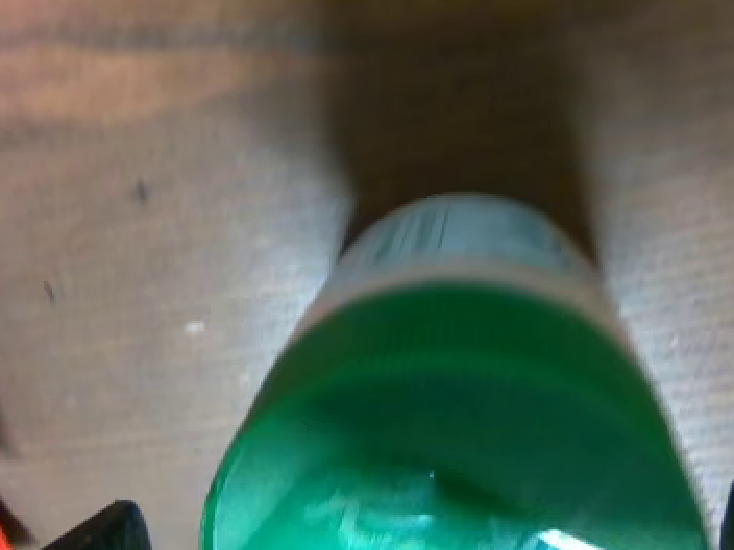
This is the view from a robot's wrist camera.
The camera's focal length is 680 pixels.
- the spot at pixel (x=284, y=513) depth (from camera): 83mm.
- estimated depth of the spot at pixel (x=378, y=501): 80mm.
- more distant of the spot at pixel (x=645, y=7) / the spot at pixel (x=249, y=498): The spot at pixel (x=645, y=7).
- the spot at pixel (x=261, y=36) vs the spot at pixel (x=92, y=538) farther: The spot at pixel (x=261, y=36).
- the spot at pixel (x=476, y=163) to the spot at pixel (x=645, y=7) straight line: 46mm.
